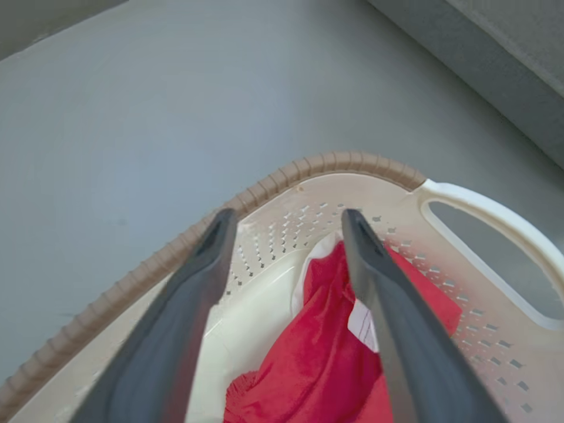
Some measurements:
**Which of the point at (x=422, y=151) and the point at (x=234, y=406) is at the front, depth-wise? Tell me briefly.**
The nearer one is the point at (x=234, y=406).

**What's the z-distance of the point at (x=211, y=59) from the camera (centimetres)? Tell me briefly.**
It's about 35.3 centimetres away.

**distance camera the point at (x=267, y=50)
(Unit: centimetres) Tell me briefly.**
37.1 centimetres, roughly.

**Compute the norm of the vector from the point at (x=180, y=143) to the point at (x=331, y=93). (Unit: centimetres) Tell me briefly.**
Straight line: 19.6 centimetres.

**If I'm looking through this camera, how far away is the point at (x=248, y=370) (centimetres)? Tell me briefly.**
24.8 centimetres.

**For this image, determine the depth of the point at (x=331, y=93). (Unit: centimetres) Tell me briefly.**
Approximately 35.9 centimetres.

